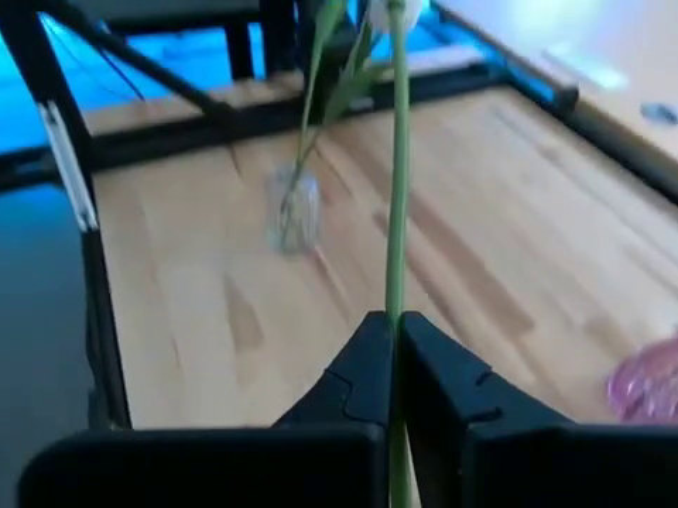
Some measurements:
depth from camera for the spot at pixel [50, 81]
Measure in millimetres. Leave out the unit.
544
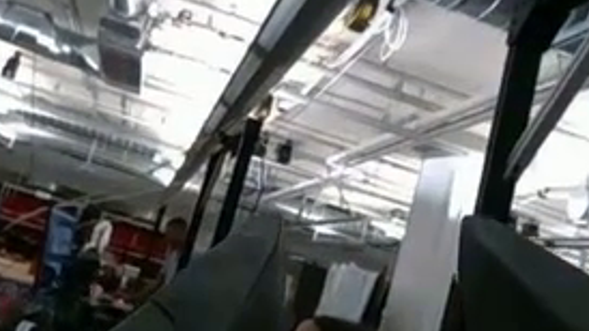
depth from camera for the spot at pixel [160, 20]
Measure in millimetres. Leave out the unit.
4628
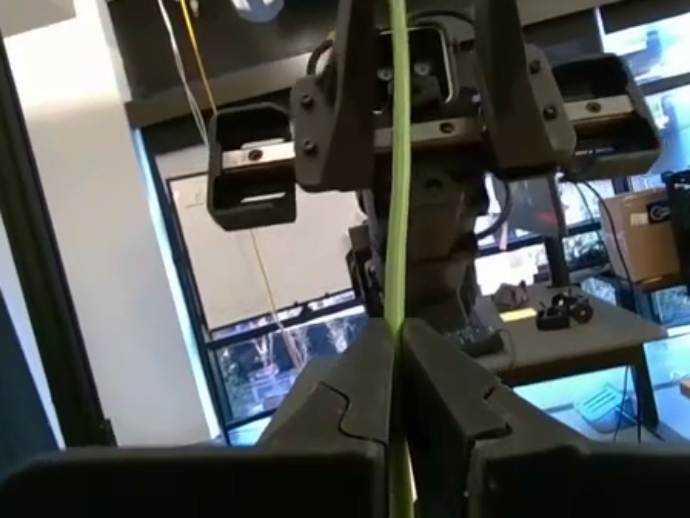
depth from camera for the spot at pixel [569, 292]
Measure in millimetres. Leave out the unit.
1152
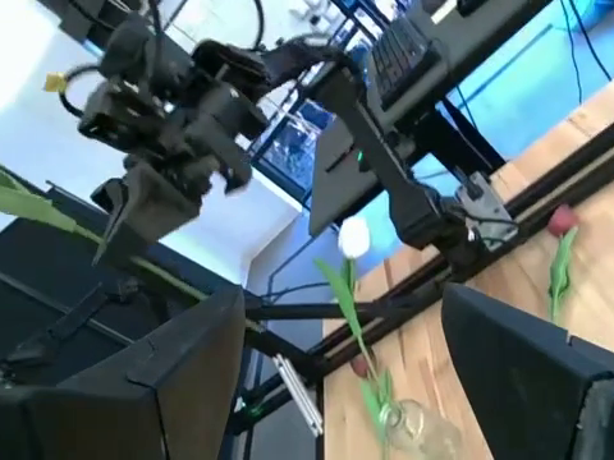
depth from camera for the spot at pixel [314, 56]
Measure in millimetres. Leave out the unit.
582
